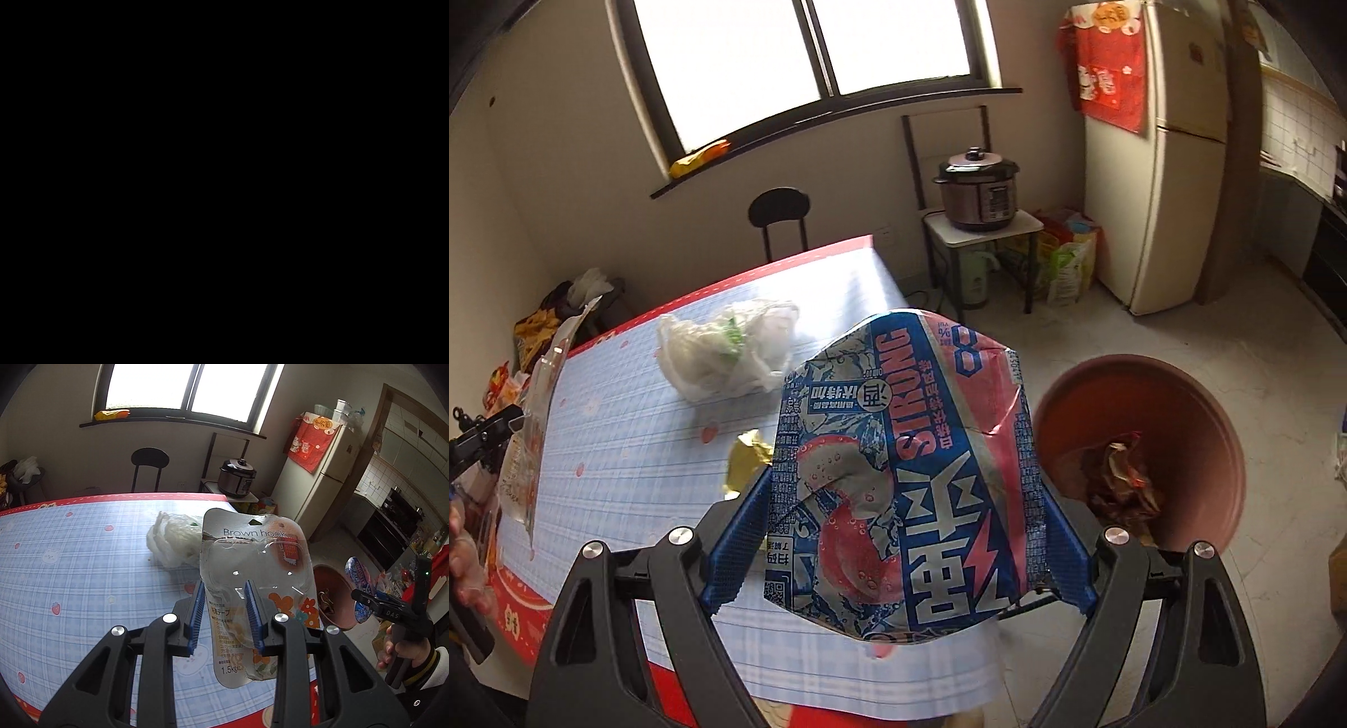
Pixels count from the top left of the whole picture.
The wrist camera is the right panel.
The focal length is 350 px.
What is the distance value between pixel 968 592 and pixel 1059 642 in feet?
3.025

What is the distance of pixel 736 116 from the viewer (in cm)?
101.7

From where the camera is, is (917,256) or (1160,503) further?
(917,256)

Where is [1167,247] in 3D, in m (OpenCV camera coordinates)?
(1.087, -0.505, 1.000)

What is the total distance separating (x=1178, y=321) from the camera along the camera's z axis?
120.9cm

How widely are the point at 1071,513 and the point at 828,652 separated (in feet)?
0.692

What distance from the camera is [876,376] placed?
4.85 inches

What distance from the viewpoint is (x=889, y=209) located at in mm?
1377

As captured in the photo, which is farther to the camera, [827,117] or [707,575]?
[827,117]

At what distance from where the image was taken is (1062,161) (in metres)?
1.283

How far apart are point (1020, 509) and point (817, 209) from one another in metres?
1.450

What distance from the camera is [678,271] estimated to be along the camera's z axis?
1288mm

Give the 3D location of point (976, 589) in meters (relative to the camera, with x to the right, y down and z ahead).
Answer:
(0.024, 0.064, 0.086)

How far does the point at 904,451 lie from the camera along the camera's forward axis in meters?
0.108

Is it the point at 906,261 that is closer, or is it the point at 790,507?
the point at 790,507

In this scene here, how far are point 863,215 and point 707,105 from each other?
2.874ft

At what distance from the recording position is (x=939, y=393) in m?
0.114
